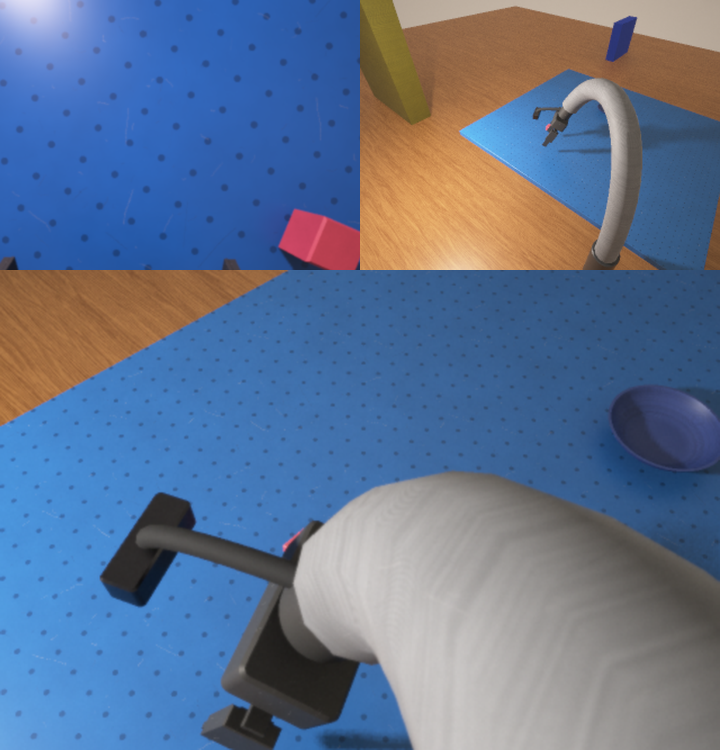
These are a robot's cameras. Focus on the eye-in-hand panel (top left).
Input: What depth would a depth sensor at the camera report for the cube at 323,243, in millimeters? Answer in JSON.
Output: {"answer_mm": 147}
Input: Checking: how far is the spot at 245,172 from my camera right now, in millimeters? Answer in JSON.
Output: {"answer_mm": 175}
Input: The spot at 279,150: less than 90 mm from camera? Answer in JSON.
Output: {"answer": false}
